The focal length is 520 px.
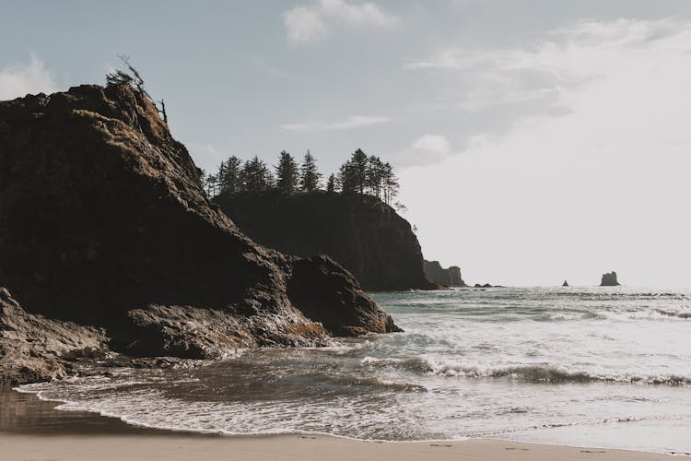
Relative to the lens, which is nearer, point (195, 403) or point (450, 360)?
point (195, 403)

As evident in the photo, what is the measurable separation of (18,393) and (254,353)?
660cm

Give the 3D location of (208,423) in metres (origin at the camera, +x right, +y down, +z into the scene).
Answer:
(-1.93, 2.72, 7.25)

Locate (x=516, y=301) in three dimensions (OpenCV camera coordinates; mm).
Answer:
(18517, 7636, 55844)

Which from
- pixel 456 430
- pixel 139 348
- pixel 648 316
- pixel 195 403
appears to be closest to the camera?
pixel 456 430

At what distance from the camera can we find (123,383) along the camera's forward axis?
34.1 feet

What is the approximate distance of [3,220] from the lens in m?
13.9

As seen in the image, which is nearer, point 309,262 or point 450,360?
point 450,360

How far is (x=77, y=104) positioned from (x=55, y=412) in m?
11.8

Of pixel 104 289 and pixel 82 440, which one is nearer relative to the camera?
pixel 82 440

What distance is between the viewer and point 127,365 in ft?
39.7

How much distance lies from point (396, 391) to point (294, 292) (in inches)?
430

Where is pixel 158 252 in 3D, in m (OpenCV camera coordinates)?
(-5.89, 0.68, 16.20)

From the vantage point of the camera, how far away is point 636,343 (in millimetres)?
17562

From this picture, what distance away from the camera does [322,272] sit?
71.4 feet

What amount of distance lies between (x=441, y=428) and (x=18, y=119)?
629 inches

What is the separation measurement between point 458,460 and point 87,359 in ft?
31.9

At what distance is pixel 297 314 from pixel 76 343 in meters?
8.06

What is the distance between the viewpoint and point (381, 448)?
6.05 metres

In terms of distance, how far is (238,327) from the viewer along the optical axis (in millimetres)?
16312

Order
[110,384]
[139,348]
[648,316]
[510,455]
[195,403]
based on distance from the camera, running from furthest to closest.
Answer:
[648,316], [139,348], [110,384], [195,403], [510,455]

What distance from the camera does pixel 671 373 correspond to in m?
11.1

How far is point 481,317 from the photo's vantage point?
30734mm
